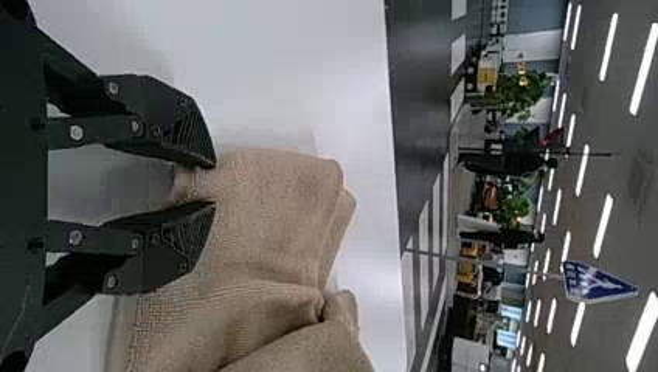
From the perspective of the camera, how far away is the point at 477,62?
8.23 meters

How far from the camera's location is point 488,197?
422.65 inches

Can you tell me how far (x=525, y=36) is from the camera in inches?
488.31

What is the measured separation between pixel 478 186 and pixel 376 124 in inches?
470.66

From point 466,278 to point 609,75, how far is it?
5316 mm

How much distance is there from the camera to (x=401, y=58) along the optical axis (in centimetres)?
329.1

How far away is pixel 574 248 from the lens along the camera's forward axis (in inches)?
295.19

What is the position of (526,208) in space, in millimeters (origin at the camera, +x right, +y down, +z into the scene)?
(6073, 736, 10261)

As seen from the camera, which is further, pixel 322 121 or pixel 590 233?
pixel 590 233

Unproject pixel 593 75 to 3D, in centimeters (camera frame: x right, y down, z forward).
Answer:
(600.3, -249.0, 755.1)

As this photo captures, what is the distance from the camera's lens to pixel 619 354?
4.48 metres

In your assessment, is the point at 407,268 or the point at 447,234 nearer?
the point at 407,268

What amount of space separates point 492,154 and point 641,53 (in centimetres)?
247.5

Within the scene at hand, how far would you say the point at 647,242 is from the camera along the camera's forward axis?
4.17m

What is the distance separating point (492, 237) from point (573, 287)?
161.38 inches

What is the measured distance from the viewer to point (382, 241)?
578 millimetres

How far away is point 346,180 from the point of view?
444mm

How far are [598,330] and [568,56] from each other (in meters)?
8.91

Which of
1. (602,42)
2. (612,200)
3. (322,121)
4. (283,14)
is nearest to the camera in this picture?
(283,14)

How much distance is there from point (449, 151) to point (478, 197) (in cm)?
513.6

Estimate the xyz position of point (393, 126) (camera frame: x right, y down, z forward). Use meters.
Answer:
(0.623, -0.567, 3.266)

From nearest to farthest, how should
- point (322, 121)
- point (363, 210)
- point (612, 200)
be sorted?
point (322, 121)
point (363, 210)
point (612, 200)

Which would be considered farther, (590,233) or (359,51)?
(590,233)
